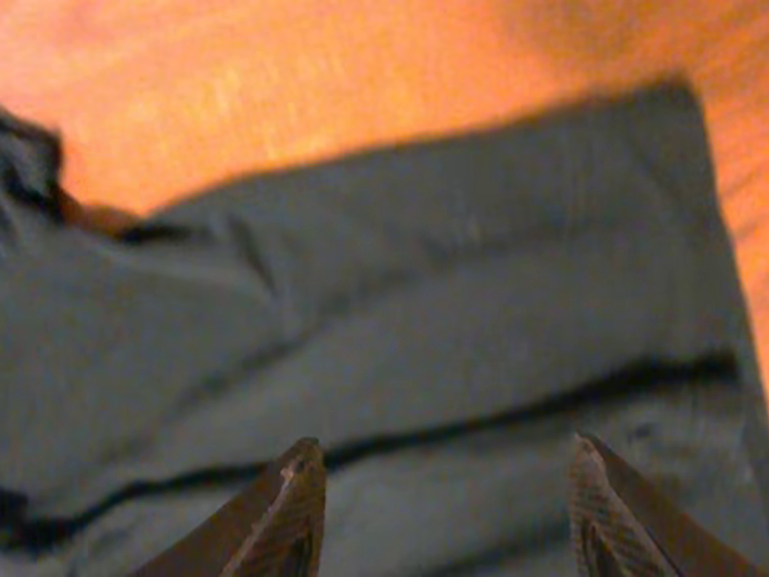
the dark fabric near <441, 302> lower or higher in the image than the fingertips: higher
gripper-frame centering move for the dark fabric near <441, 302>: 0.002 m left and 0.049 m down
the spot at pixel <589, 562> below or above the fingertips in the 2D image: below
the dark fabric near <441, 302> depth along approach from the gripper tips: 0.172 m
